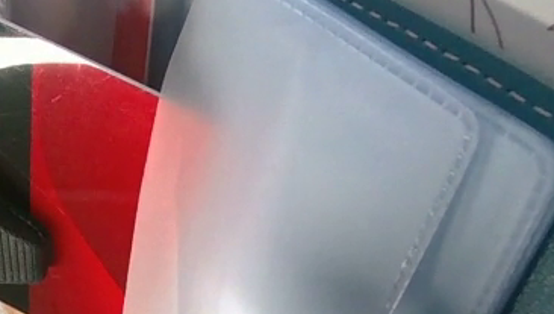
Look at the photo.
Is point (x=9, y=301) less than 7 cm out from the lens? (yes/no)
No
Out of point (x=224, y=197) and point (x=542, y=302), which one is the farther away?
Looks like point (x=224, y=197).
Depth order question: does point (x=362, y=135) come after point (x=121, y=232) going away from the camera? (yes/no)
No
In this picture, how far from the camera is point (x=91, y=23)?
About 12.8 cm from the camera.
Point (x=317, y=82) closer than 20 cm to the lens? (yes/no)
Yes
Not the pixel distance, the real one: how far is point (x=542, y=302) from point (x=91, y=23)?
That's roughly 9.5 cm.
